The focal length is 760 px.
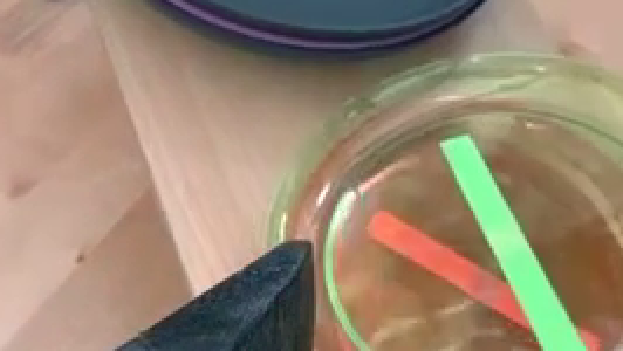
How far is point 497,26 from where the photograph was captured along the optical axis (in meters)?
0.352

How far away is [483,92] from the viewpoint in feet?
1.019

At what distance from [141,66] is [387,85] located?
0.323 ft

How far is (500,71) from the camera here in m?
0.315

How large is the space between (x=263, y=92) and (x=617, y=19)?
1.274ft

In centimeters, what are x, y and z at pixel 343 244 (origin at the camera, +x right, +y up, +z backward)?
(1.3, -2.6, -28.4)

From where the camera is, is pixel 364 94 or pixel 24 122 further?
pixel 24 122

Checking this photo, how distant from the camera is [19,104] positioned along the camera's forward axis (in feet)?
1.488

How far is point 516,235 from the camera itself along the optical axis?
294mm

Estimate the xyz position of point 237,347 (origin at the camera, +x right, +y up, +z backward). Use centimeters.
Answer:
(-0.7, -1.7, -7.6)

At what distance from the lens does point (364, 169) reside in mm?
296

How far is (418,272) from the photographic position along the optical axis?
0.944ft

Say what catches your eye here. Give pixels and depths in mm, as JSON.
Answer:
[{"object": "translucent lime-green plate", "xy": [485, 251], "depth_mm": 292}]

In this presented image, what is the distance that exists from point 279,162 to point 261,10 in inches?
2.32

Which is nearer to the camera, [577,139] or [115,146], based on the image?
[577,139]

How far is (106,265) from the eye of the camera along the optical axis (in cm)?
42.2

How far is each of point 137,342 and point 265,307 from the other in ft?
0.046

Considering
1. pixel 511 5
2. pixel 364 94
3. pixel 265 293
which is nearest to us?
pixel 265 293
